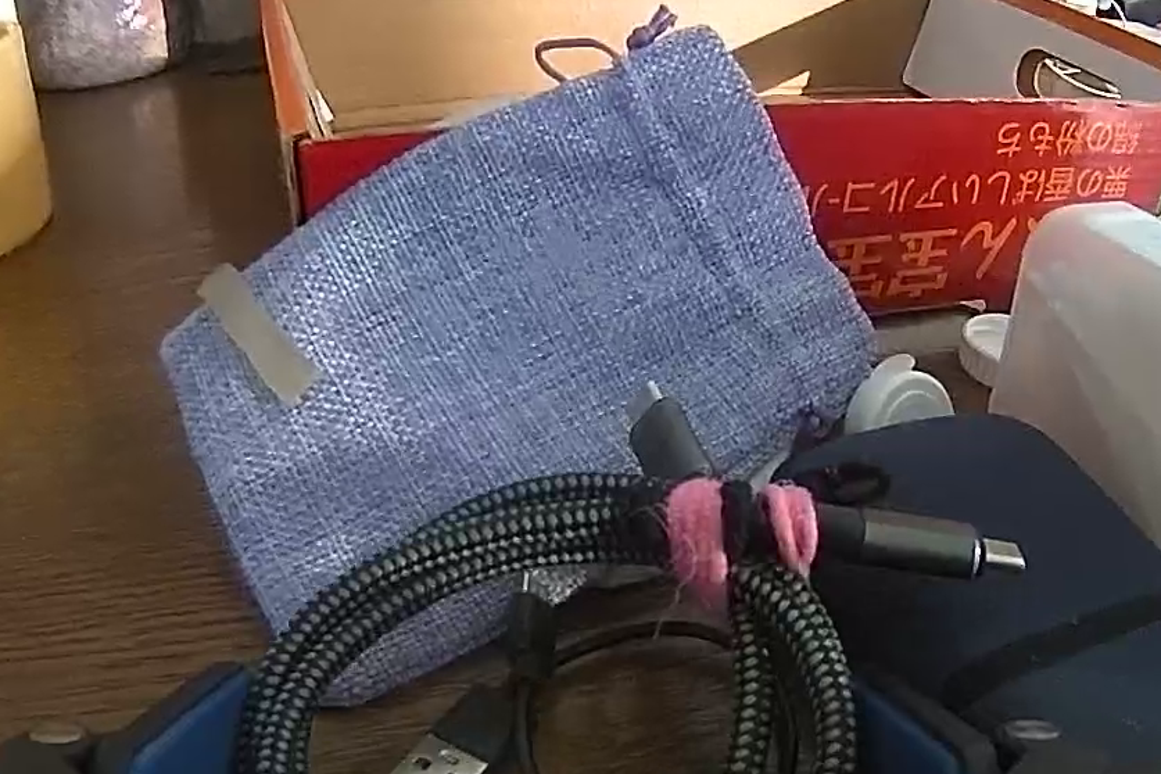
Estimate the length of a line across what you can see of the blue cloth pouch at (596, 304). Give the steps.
Real size: about 14.0 cm
Opposite edges: (210, 497), (805, 201)
Size in pixels = sqrt((805 - 210)^2 + (497 - 201)^2) = 665 px
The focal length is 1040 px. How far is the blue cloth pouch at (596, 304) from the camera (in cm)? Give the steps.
Distance = focal length * real size / size in pixels = 1040 * 14.0 / 665 = 21.9 cm
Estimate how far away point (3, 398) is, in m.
0.26
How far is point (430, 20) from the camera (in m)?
0.41
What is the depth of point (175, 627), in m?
0.19
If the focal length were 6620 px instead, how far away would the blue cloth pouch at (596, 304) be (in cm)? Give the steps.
Distance = focal length * real size / size in pixels = 6620 * 14.0 / 665 = 139.4 cm
